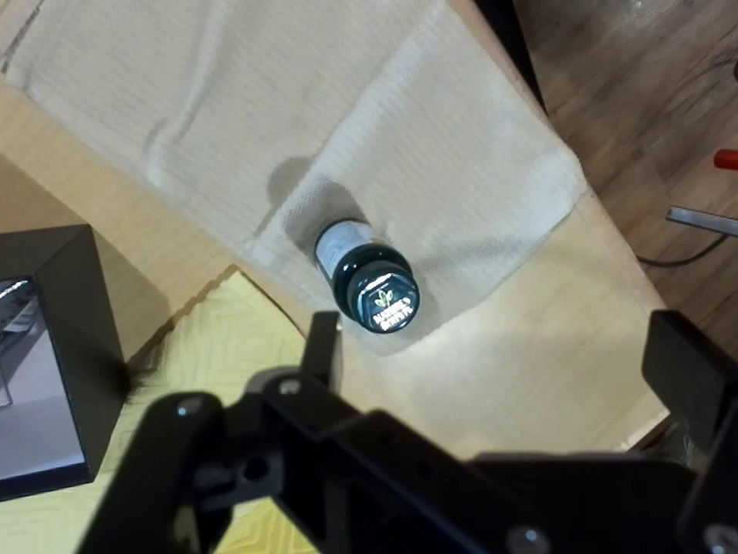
Depth-wise, the box at (x=68, y=332) or the point at (x=302, y=238): which comes first? -> Pretty sure it's the box at (x=68, y=332).
Between the box at (x=68, y=332) and the point at (x=268, y=235), how far is it, in millimetres? -> Straight line: 136 millimetres.
depth from camera for the point at (x=268, y=235)
Use millimetres. -> Close to 389 millimetres.
Is the point at (x=25, y=350) nearer the camera than the point at (x=260, y=409) is? -> No.
